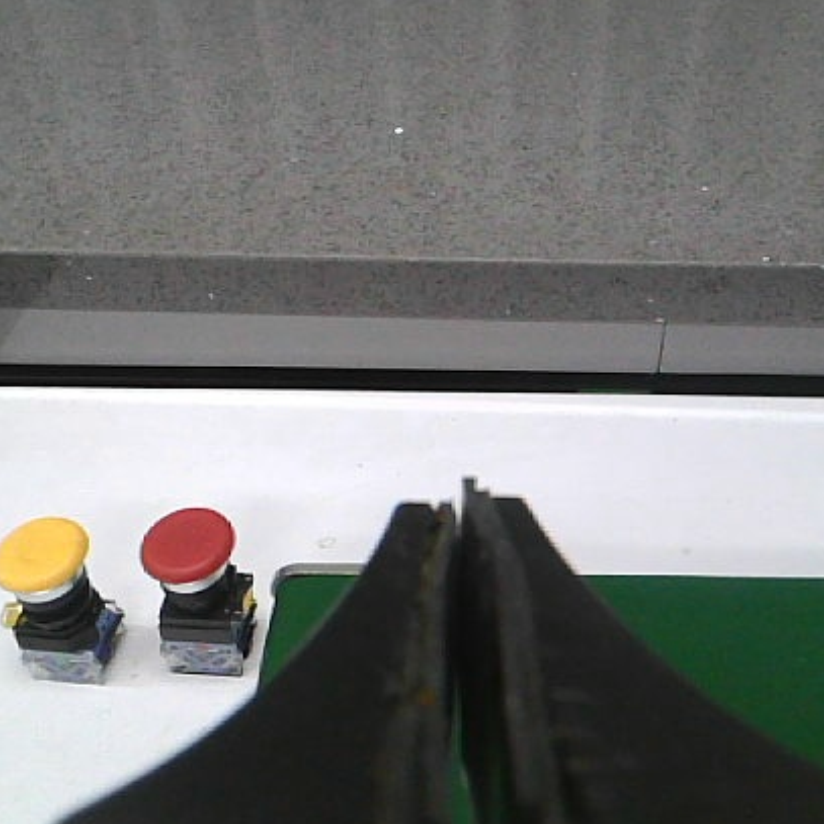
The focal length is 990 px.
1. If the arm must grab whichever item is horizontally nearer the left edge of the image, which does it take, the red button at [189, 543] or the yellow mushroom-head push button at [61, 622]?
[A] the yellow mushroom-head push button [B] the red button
A
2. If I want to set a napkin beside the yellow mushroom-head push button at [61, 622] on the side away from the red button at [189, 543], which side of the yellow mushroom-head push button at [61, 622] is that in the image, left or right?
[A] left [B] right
A
